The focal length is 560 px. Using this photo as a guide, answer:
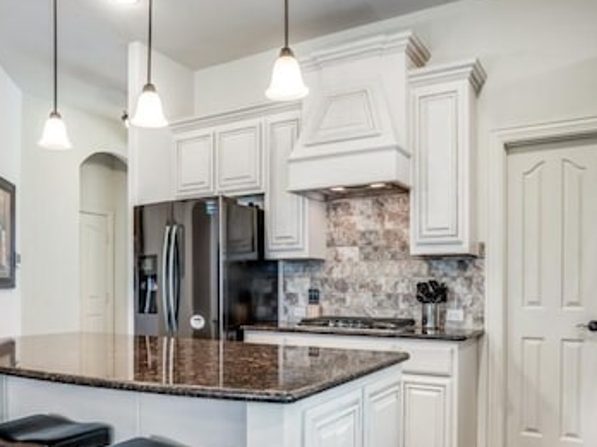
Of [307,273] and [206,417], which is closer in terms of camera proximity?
[206,417]

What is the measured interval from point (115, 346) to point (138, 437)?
49 cm

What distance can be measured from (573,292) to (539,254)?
31 centimetres

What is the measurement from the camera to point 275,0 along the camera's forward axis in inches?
157

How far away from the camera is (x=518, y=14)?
12.6 ft

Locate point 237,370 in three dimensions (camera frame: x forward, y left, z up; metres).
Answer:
(1.74, 0.20, -0.47)

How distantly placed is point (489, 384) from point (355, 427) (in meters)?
2.09

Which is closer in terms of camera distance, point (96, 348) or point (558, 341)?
point (96, 348)

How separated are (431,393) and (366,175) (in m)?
1.38

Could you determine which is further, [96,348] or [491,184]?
[491,184]

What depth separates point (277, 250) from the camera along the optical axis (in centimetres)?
414

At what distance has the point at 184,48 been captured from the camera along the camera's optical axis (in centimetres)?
468

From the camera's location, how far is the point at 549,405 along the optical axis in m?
3.51

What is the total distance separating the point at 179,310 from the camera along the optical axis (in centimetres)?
385

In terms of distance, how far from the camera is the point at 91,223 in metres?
6.87

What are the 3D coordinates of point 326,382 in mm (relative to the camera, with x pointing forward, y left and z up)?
(1534, -79, -450)

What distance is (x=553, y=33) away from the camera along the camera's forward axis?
3.72 meters

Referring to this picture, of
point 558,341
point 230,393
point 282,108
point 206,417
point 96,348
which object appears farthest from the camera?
point 282,108

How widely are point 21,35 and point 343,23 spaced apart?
2.46 meters

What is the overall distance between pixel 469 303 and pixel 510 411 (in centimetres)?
76

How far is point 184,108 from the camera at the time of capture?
4997 millimetres

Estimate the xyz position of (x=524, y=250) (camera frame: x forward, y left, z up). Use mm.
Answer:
(3711, -1466, -193)

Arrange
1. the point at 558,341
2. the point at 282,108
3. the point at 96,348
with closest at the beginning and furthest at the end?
the point at 96,348, the point at 558,341, the point at 282,108
